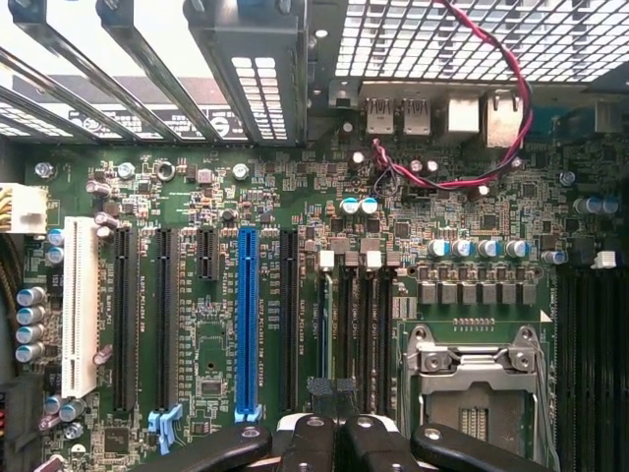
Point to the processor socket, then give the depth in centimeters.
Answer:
[473, 380], 19.3 centimeters

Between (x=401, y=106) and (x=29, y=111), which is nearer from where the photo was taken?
(x=29, y=111)

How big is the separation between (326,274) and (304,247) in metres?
0.020

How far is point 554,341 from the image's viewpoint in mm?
203

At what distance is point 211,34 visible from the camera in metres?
0.093

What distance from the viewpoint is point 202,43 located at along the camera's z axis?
0.318 ft

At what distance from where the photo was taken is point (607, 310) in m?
0.201

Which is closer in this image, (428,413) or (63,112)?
(63,112)

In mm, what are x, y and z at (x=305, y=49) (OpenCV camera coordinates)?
(-2, -51, 102)

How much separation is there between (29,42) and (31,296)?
5.28 inches

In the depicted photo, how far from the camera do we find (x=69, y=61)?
4.33 inches

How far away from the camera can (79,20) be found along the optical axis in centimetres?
9.3

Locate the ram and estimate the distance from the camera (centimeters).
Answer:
(326, 316), 19.4 centimeters

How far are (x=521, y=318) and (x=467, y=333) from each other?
0.030m

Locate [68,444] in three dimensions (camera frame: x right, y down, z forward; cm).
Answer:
(-12.6, 10.5, 19.6)

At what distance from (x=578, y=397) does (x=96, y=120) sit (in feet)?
0.890

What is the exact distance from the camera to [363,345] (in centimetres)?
19.8

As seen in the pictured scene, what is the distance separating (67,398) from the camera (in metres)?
0.192

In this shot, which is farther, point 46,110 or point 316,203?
point 316,203
